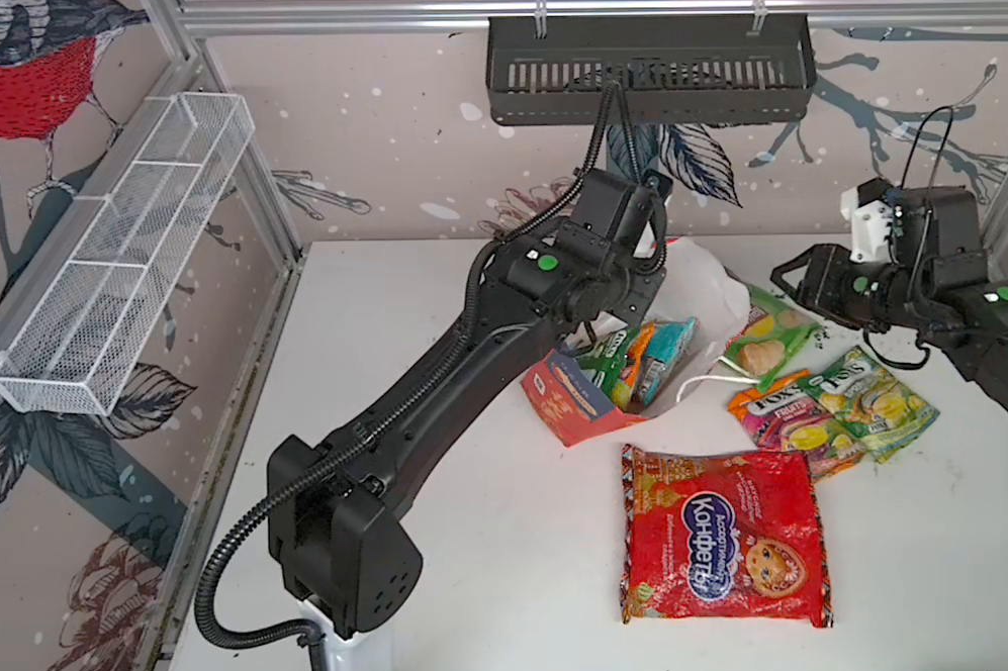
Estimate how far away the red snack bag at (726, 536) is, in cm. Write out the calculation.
Actual size: about 23.4 cm
Edge pixels: (625, 533), (826, 540)
Apparent size = sqrt((826 - 625)^2 + (540 - 533)^2) = 201 px
Focal length: about 740 px
Distance = focal length * actual size / apparent size = 740 * 23.4 / 201 = 86.1 cm
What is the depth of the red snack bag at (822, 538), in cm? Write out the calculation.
Actual size: about 20.3 cm
Edge pixels: (809, 451), (836, 625)
Apparent size = sqrt((836 - 809)^2 + (625 - 451)^2) = 176 px
Distance = focal length * actual size / apparent size = 740 * 20.3 / 176 = 85.4 cm
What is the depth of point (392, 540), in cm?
47.8
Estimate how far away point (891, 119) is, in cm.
110.5
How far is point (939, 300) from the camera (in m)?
0.59
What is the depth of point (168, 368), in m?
0.96
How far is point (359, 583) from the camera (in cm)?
46.8
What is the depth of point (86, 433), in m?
0.81
